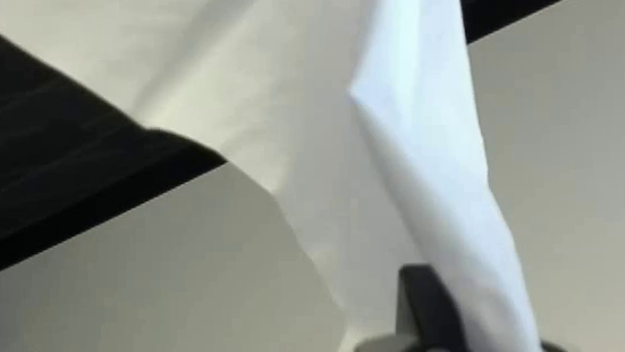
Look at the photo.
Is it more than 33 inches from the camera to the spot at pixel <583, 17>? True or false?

true

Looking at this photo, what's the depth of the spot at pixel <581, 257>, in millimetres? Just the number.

1876

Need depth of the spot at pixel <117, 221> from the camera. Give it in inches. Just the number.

96.5

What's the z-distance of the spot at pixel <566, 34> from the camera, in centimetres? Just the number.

203.9

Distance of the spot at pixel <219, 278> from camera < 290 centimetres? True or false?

true

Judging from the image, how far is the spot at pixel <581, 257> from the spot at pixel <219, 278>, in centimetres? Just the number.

93.8

